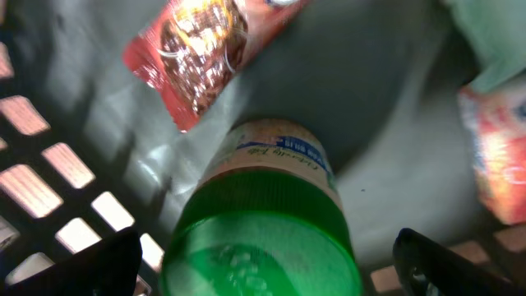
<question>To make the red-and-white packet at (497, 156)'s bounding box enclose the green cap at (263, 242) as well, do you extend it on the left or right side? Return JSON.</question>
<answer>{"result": "left"}</answer>
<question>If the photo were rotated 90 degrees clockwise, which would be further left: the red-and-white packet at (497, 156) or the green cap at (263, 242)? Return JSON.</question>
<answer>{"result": "the green cap"}</answer>
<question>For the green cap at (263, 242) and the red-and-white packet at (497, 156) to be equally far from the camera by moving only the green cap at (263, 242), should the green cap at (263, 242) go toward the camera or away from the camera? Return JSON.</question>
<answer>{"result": "away from the camera"}</answer>
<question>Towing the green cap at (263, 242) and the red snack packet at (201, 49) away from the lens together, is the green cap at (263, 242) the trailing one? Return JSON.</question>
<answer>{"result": "yes"}</answer>
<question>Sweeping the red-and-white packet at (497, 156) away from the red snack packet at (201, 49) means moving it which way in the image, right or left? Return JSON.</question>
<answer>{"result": "right"}</answer>
